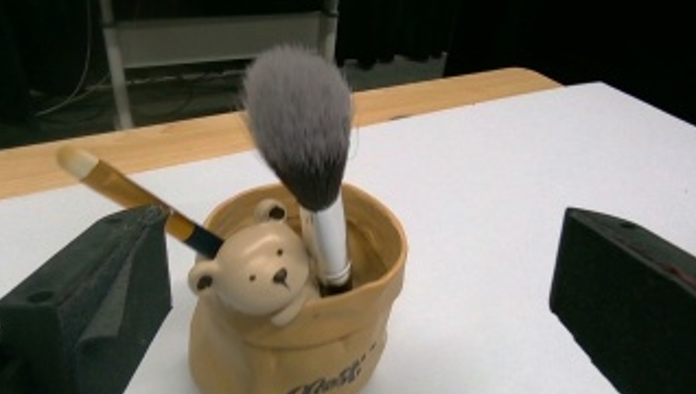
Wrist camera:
- Say whether pixel <213, 202> sits closer to the lens than pixel <609, 252> does. True or false?
- false
- From the viewpoint of this shot, is pixel <581, 255> under 5 centimetres away? True or false?
- false
- How far away does pixel <261, 226> sit from the point where this was shot? Roughly is fine.
- 14 centimetres
- Which of these two is further from the camera: pixel <202, 281>, pixel <406, 219>?
- pixel <406, 219>
- How far away from the viewer does pixel <97, 349> sit? Roughly is fine.
- 7 centimetres
- Using depth, how far is pixel <609, 252> from pixel <202, 281>? Roughly is fine.
- 10 centimetres
